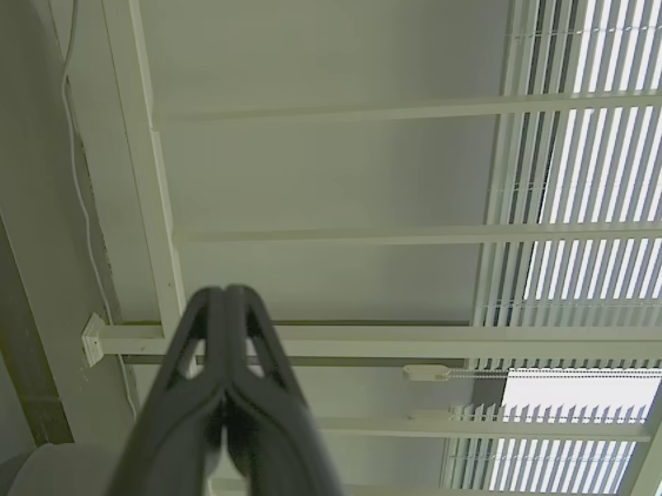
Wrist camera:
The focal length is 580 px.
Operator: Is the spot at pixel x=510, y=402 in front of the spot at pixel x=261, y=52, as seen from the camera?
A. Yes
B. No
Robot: B. No
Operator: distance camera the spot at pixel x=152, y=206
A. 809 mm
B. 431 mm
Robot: A. 809 mm
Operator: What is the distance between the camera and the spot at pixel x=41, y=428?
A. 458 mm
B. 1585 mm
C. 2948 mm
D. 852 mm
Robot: D. 852 mm
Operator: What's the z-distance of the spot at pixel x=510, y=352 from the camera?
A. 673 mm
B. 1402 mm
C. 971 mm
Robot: C. 971 mm
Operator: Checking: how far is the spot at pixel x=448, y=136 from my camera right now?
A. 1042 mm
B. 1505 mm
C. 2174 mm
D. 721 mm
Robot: A. 1042 mm
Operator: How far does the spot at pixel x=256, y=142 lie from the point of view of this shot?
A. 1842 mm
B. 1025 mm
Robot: B. 1025 mm
